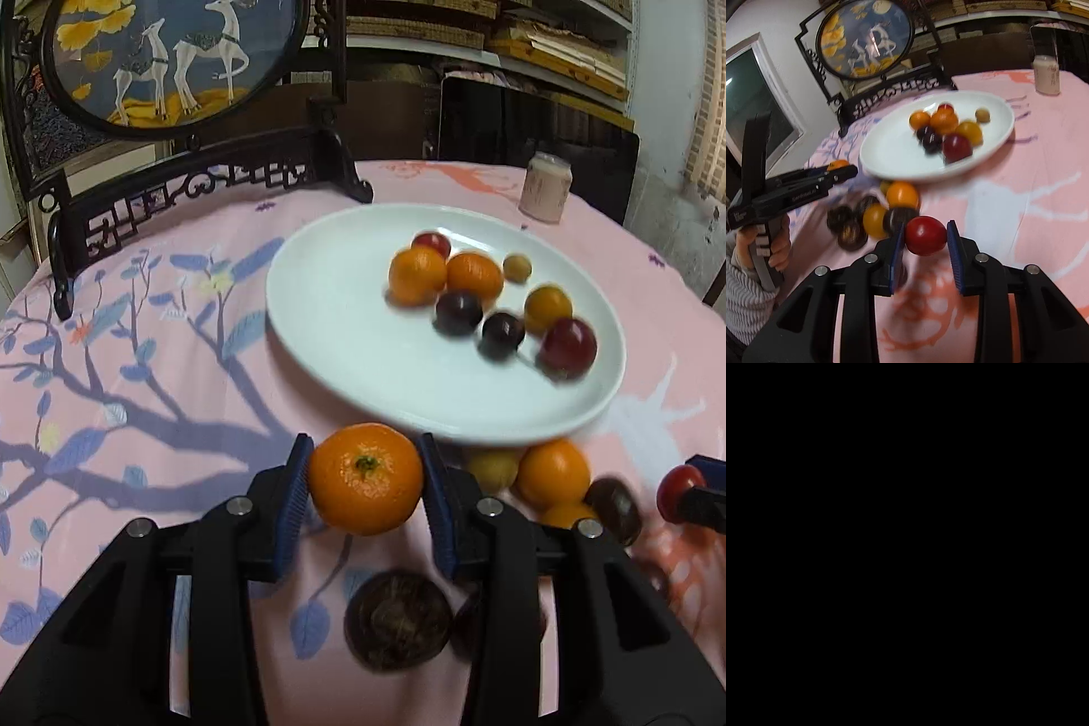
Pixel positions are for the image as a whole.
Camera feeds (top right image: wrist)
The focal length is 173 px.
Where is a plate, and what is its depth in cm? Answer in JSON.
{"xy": [890, 150], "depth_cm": 29.0}
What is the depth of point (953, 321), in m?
0.101
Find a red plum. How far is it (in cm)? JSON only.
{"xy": [956, 147], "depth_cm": 19.0}
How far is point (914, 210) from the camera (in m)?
0.167
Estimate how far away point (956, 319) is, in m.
0.101
